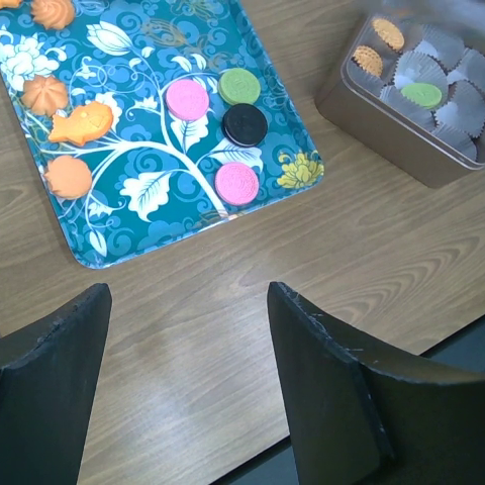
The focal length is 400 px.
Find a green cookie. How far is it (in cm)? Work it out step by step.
Pixel: (239, 86)
Opposite edges: (218, 86), (260, 86)
Apparent size = 260 − 218 = 42 px
Physical size ≈ 4.6 cm
Distance = focal length × physical size ÷ apparent size = 400 × 4.6 ÷ 42 = 43.8 cm
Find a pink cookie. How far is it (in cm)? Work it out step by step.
Pixel: (187, 98)
Opposite edges: (172, 85), (202, 115)
Apparent size = √((202 − 172)² + (115 − 85)²) = 42 px
Physical size ≈ 4.3 cm
Distance = focal length × physical size ÷ apparent size = 400 × 4.3 ÷ 42 = 41.0 cm
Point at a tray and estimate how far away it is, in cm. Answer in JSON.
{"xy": [124, 50], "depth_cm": 40.2}
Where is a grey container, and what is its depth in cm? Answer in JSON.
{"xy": [407, 146], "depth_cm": 41.5}
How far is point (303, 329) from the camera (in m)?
0.104
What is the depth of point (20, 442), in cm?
7.3
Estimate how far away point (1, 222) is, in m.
0.338
